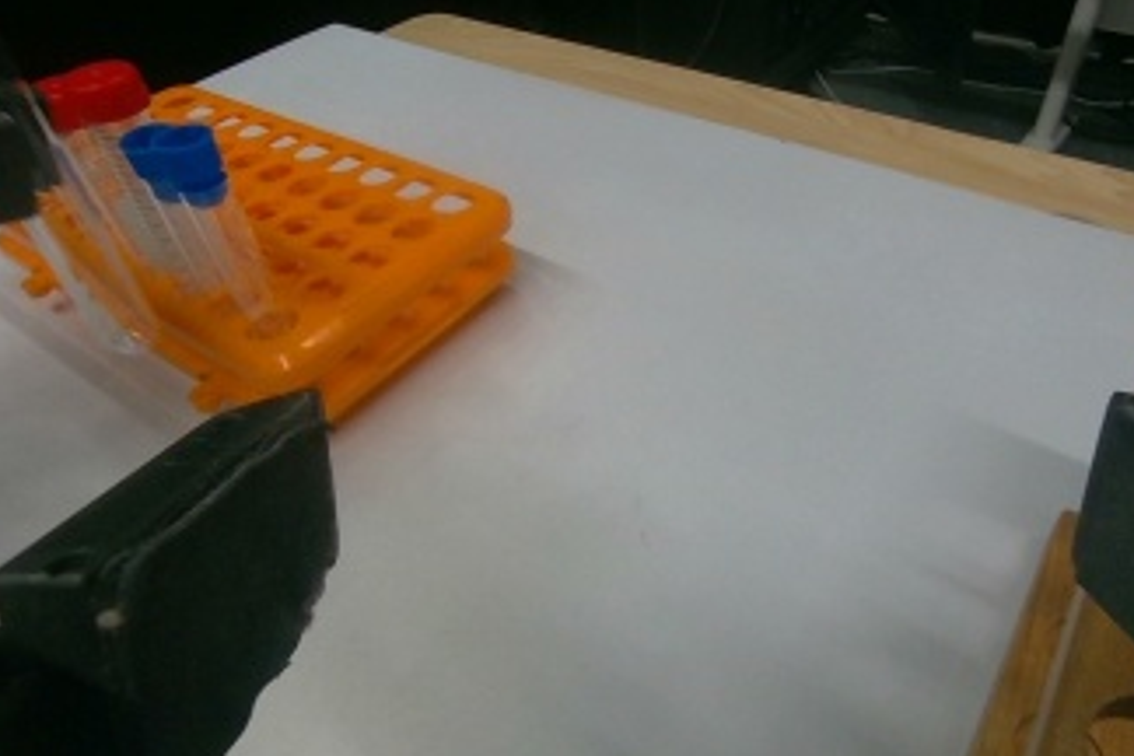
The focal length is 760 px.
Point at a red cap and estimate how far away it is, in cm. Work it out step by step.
Location: (99, 92)
Edge pixels: (84, 65), (103, 121)
Size in the image = sqrt((103 - 84)**2 + (121 - 65)**2) = 59 px
True size ~ 1.8 cm
Distance = focal length * true size / size in the image = 760 * 1.8 / 59 = 23.2 cm
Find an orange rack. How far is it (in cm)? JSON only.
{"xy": [383, 229], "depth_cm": 29.9}
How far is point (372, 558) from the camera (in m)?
0.247
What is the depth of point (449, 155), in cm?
43.7
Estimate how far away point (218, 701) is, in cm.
6.5
